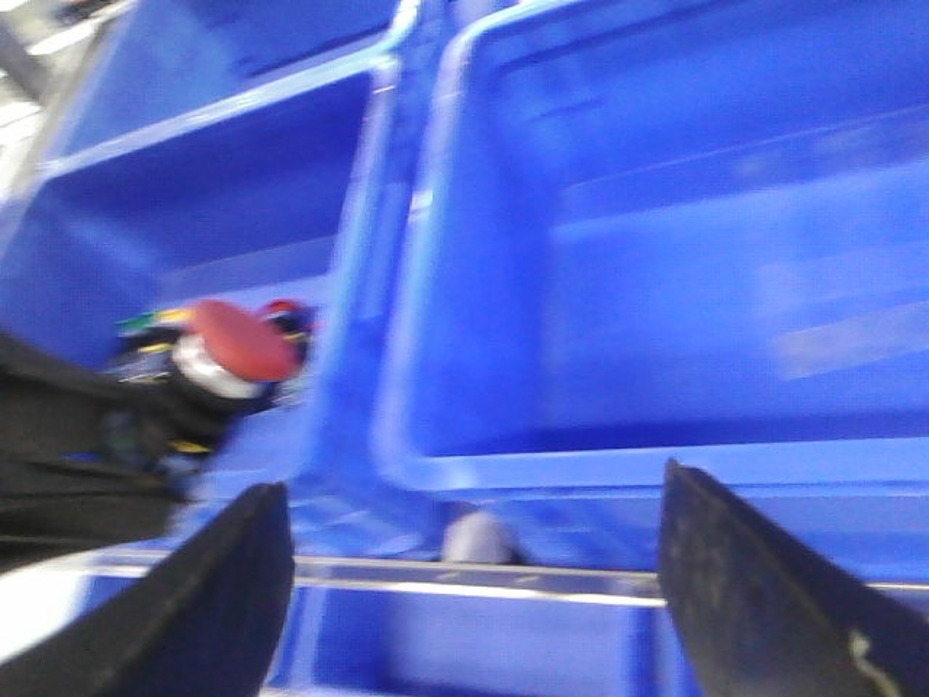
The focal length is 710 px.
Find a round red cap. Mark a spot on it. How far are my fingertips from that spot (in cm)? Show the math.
Where the fingertips would meet: at (478, 528), depth ≈ 11.7 cm
Round red cap: at (250, 347), depth ≈ 22.9 cm
Forward = object depth - fingertip depth = 22.9 - 11.7 = 11.2 cm
Right of the fingertips ≈ -7.0 cm
Down from the fingertips ≈ -2.7 cm
Distance = sqrt(forward^2 + right^2 + down^2) = sqrt(11.2^2 + (-7.0)^2 + (-2.7)^2) = 13.5 cm
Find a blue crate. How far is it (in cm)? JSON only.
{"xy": [669, 247], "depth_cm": 51.2}
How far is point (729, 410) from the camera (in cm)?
43.8
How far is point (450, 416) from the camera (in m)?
0.37
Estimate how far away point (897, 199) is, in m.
0.45
